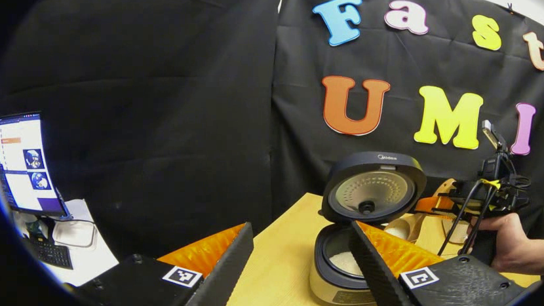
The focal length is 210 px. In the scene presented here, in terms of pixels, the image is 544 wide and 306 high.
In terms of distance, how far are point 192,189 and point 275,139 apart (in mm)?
519

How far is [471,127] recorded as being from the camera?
61.4cm

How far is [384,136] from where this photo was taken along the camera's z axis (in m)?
0.861

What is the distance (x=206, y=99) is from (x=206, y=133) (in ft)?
0.518

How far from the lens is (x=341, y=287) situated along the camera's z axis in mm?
285

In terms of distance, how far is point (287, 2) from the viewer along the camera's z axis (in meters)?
0.885

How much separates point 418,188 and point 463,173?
0.652 metres

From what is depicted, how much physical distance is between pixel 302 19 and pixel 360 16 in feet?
1.021

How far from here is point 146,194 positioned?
0.685 metres

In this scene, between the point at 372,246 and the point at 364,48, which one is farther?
the point at 364,48

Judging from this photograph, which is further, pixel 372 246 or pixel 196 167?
pixel 196 167

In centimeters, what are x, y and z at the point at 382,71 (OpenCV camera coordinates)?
(50.2, -43.3, 80.5)

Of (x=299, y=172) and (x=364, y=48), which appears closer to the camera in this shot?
(x=364, y=48)

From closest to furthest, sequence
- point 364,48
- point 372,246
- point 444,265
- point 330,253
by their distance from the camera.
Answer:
point 444,265 → point 372,246 → point 330,253 → point 364,48

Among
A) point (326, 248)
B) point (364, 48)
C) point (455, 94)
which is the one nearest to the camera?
point (326, 248)

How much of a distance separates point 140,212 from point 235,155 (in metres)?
0.522

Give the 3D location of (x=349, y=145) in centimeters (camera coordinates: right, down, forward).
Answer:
(36.5, -3.6, 94.8)

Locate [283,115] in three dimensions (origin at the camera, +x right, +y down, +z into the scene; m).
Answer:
(0.055, -0.213, 1.040)

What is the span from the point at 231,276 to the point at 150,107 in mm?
715

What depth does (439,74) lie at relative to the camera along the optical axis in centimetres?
66.2

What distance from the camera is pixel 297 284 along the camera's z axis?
427 millimetres

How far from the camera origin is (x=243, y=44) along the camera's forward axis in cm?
81.8

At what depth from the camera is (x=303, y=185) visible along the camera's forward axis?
3.629 feet
